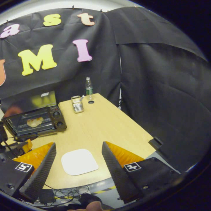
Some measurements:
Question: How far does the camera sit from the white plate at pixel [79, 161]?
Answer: 305 mm.

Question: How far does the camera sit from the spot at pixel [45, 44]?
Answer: 595 mm.

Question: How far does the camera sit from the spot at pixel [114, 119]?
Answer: 577 mm.

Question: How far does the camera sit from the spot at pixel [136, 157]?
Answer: 93 mm.

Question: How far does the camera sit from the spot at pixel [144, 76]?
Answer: 899 mm.

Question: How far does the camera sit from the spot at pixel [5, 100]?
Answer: 499 mm.

